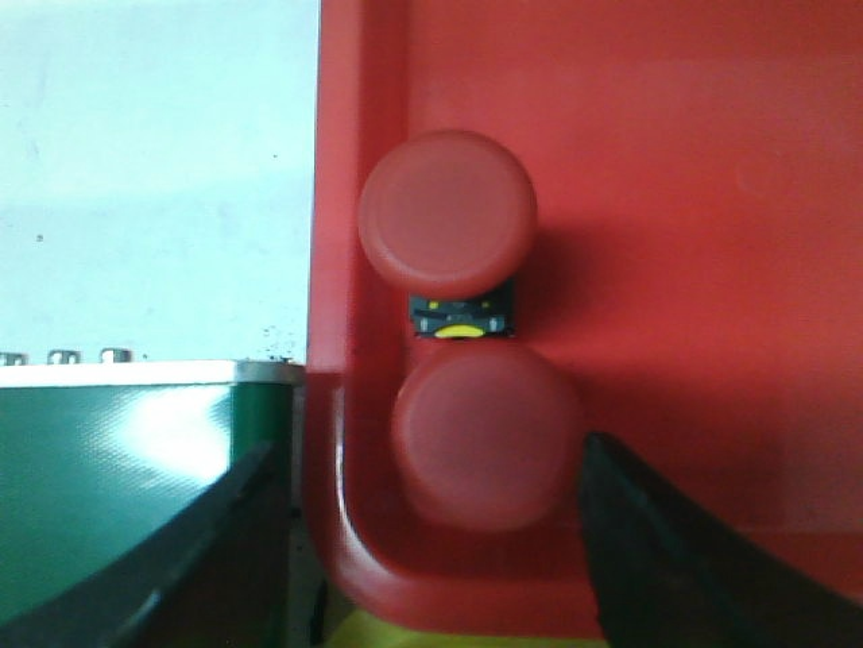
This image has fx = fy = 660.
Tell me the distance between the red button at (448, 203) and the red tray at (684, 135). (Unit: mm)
Roughly 116mm

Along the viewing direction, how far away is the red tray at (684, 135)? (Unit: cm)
Roughly 22.0cm

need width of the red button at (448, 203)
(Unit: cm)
Roughly 3.8cm

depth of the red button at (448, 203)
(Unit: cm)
Roughly 14.4cm

